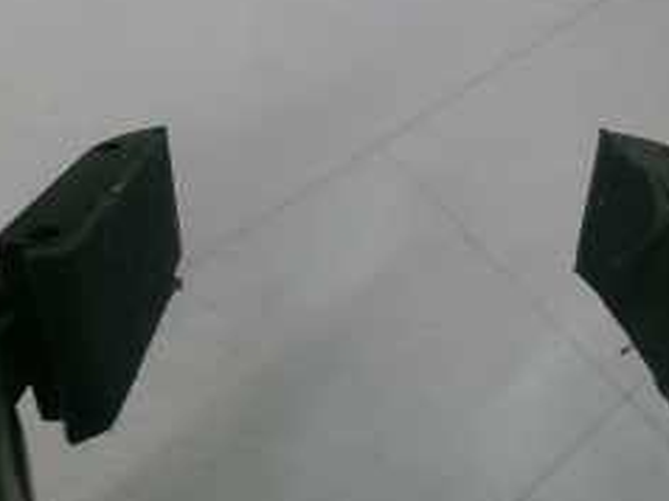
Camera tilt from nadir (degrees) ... 26 deg
